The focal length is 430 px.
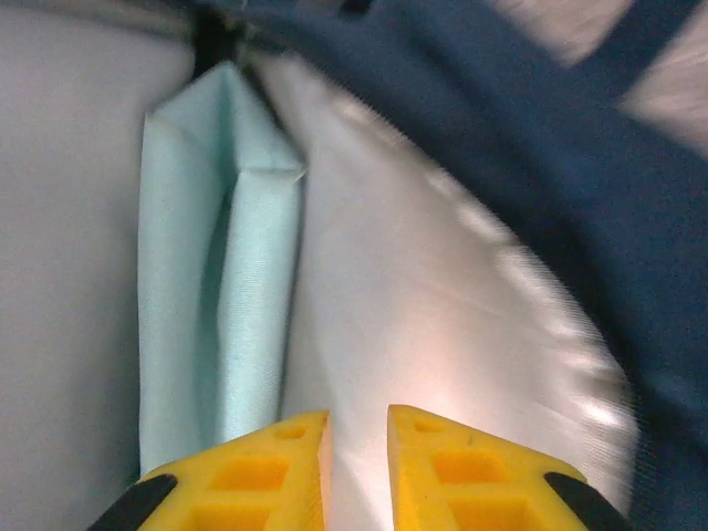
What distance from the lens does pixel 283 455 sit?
7.1 centimetres

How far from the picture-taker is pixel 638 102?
153 millimetres

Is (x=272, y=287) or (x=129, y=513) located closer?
(x=129, y=513)

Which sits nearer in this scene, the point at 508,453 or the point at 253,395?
the point at 508,453

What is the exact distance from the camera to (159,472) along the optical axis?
66mm

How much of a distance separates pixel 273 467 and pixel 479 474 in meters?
0.034

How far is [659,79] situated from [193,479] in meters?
0.183

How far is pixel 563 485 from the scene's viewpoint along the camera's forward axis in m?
0.061

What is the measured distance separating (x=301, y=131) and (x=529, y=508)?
0.163 m

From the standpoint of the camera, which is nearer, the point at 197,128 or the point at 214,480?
the point at 214,480

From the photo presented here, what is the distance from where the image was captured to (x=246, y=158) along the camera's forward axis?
17.7 centimetres

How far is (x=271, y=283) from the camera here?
0.184 m

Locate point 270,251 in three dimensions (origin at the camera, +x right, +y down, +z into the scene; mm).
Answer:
(-36, -6, 181)

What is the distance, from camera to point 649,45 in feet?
0.493

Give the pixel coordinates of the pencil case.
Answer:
(181, 299)

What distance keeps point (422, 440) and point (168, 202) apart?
0.147 m

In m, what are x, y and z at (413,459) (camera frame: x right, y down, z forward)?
(0.009, 0.031, 0.068)

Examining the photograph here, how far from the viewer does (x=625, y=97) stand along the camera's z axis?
0.155 m
